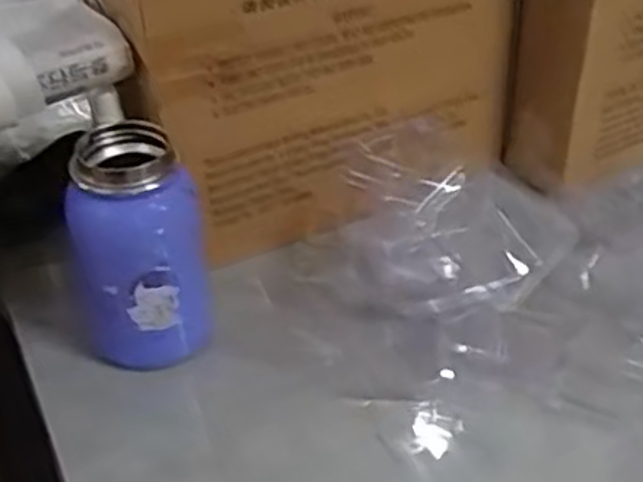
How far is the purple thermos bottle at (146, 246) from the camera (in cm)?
50.8
